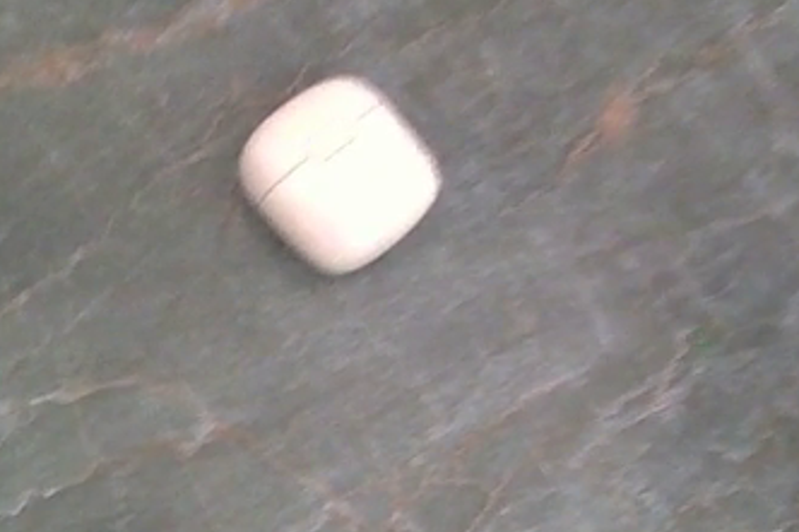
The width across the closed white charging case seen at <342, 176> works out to 4.5 centimetres.
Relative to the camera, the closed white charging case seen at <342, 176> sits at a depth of 23.9 centimetres.
